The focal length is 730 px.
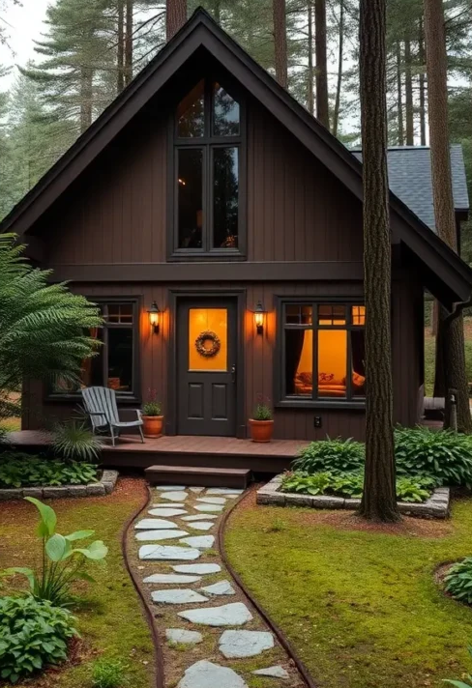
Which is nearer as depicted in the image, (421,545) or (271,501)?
(421,545)

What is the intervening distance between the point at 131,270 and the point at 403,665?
24.5 feet

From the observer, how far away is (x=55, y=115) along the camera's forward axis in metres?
23.3

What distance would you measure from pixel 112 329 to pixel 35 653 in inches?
282

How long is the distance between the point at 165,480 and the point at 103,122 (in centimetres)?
482

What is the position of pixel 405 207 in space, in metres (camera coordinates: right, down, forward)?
(2.02, -1.64, 8.75)

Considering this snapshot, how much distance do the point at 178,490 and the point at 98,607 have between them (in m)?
3.88

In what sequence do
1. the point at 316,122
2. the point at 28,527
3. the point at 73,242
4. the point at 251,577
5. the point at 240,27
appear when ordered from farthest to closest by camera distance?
the point at 240,27
the point at 73,242
the point at 316,122
the point at 28,527
the point at 251,577

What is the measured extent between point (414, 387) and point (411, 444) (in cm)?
179

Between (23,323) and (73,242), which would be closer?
(23,323)

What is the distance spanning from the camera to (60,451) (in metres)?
8.97

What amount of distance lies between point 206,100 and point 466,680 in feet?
28.2

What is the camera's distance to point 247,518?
23.3 ft

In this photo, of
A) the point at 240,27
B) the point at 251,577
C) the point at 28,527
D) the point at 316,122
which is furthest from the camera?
the point at 240,27

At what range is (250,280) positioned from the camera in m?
10.2

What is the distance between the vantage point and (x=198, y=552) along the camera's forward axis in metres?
6.00

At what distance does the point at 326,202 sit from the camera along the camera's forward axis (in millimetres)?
9955

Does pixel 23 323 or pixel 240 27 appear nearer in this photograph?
pixel 23 323

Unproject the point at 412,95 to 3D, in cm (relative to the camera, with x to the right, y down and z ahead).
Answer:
(662, -936, 2737)

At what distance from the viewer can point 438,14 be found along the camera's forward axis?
11.6 meters

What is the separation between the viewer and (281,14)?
14383 millimetres

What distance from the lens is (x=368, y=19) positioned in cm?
654

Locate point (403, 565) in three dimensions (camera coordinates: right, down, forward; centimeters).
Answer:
(125, 166, 560)
